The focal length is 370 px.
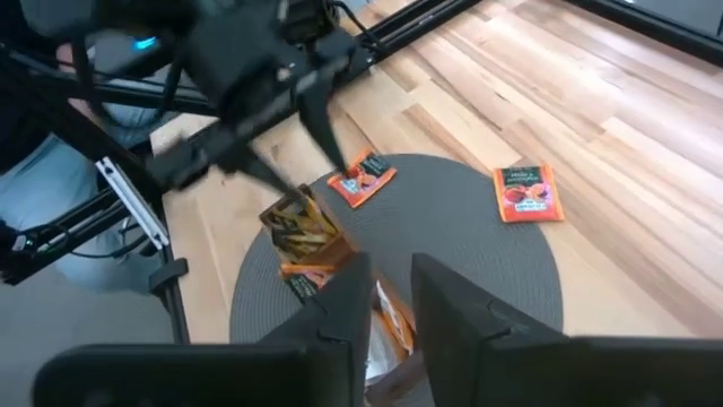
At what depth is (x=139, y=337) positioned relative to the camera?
4.804ft

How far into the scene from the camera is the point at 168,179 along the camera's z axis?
0.249 metres

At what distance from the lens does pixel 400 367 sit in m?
0.316

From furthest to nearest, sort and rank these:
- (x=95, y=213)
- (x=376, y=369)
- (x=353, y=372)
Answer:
(x=95, y=213) → (x=376, y=369) → (x=353, y=372)

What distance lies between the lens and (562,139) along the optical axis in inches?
17.55

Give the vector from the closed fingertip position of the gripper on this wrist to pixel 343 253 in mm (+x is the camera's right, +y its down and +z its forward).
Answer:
(-26, 36, 305)

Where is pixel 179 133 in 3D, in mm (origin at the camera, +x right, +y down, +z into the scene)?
(-317, -127, 643)

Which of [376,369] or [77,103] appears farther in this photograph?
[77,103]

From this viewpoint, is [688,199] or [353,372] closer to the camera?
[353,372]

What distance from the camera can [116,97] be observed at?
1.566 feet

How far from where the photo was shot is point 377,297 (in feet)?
1.153

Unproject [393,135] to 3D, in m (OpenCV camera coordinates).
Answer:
(0.052, -0.102, 0.530)

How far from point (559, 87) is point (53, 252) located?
82.0cm

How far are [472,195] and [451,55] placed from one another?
26.9 cm

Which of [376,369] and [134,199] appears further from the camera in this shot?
[134,199]

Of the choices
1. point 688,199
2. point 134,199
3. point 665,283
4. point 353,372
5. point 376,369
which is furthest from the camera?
point 134,199

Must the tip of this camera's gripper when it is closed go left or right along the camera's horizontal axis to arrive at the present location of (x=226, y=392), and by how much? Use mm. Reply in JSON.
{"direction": "left", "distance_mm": 23}

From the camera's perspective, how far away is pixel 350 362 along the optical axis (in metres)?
0.061

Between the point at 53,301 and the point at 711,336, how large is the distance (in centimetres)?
227.8

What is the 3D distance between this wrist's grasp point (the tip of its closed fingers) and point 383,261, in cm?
32.4

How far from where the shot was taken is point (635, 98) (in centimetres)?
44.6

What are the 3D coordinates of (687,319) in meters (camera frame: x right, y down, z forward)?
(0.287, 0.099, 0.315)

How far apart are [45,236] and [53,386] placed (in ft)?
2.498

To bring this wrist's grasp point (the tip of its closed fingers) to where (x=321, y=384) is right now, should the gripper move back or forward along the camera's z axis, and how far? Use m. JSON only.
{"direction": "back", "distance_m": 0.072}

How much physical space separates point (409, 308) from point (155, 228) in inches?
15.70

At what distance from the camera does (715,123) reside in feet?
1.312

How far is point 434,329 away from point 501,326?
26mm
